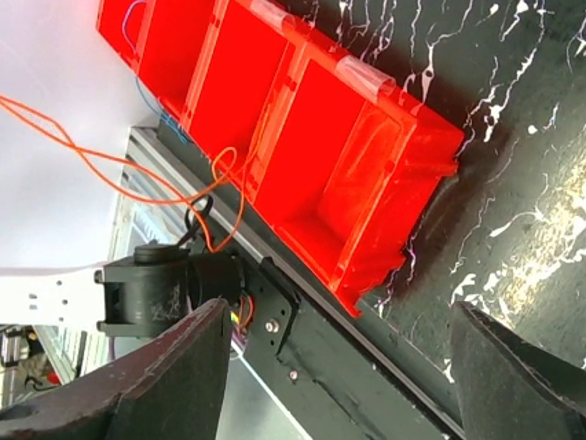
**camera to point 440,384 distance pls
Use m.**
Roughly 0.421 m

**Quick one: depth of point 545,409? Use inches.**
Roughly 3.0 in

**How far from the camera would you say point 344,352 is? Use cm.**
Roughly 49.5 cm

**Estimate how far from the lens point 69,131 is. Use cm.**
Roughly 75.0 cm

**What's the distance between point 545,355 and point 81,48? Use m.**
Roughly 0.719 m

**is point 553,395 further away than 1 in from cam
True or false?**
True

